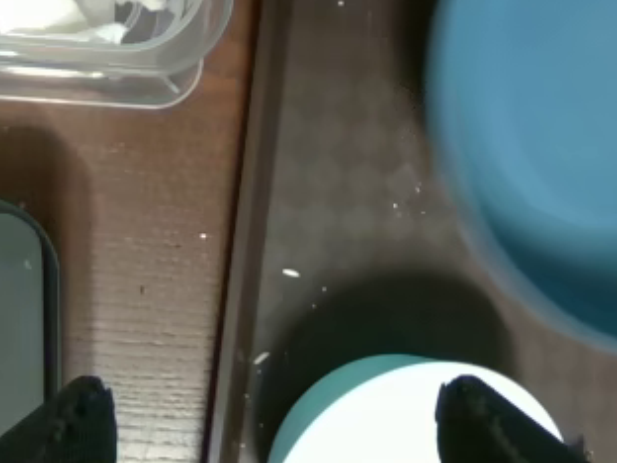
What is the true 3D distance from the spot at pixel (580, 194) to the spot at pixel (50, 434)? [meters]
0.255 metres.
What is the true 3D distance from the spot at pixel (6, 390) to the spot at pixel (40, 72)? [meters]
0.118 metres.
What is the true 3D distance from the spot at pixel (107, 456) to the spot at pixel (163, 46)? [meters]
0.173 metres.
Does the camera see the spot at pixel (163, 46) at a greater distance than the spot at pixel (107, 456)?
Yes.
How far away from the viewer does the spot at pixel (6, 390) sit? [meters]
0.235 metres.
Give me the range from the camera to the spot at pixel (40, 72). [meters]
0.224 metres.
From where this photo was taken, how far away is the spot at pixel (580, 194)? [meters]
0.279 metres.
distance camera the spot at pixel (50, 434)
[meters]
0.073 metres.
